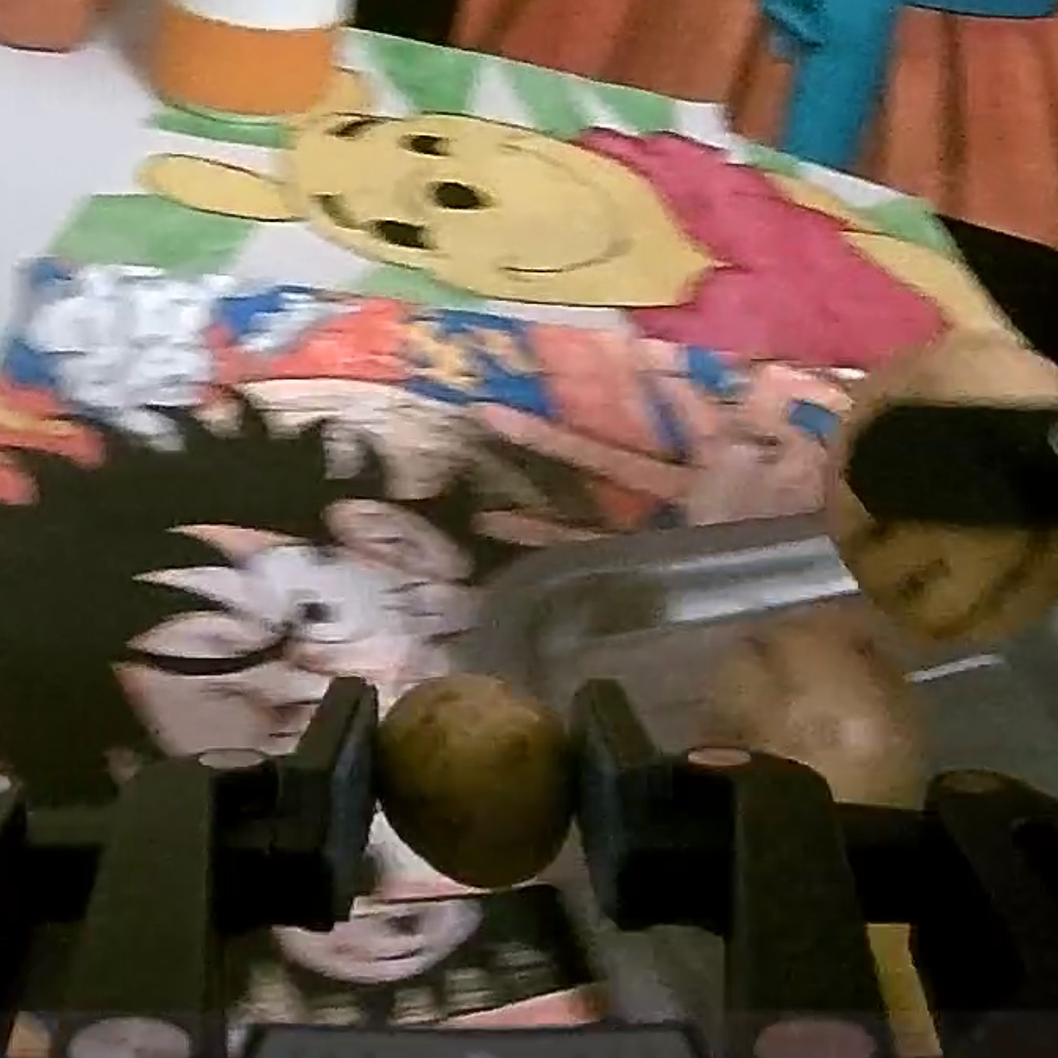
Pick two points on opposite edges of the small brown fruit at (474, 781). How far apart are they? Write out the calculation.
Real span ~ 2.7 cm
Endpoints: (474, 674), (474, 887)
Span in pixels = 887 - 674 = 213 px
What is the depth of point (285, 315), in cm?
34.9
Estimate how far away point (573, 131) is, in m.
0.523
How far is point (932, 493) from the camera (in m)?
0.176
